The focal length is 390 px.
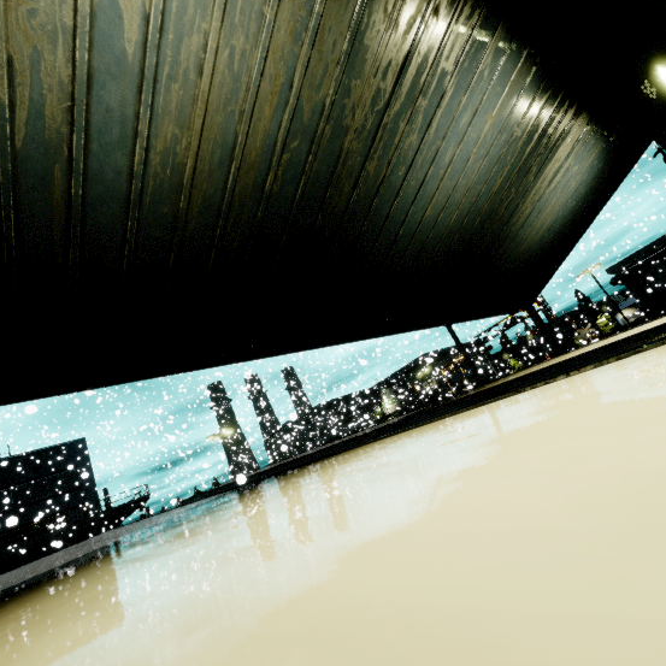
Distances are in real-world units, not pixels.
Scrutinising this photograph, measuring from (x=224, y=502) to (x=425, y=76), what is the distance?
17.9 feet

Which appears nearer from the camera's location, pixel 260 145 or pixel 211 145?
pixel 211 145

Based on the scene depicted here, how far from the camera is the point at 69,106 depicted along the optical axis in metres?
2.96

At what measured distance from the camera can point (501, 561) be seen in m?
0.44

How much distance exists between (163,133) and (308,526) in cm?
370

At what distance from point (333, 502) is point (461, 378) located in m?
83.2

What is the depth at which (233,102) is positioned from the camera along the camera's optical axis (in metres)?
3.69

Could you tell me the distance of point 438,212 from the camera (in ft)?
23.1

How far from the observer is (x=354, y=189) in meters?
5.39

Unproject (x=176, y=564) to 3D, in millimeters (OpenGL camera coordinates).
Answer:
(-516, -759, -1266)

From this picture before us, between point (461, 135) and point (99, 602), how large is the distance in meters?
6.89

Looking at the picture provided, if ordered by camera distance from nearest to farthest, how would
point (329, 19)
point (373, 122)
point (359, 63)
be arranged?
point (329, 19) < point (359, 63) < point (373, 122)

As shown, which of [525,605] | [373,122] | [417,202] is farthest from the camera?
[417,202]

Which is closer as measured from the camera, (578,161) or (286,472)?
(286,472)

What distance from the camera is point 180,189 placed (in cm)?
388

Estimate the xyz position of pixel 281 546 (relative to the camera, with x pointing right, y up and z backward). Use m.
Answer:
(-0.13, -0.52, -0.94)

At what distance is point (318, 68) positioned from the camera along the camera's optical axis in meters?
4.00

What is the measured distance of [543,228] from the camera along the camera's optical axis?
10681mm

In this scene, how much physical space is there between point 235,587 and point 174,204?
395 cm

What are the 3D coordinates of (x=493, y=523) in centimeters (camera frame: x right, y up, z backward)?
(23, -28, -56)

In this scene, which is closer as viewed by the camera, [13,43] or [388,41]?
[13,43]

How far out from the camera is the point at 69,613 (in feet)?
3.78

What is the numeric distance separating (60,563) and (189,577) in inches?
180
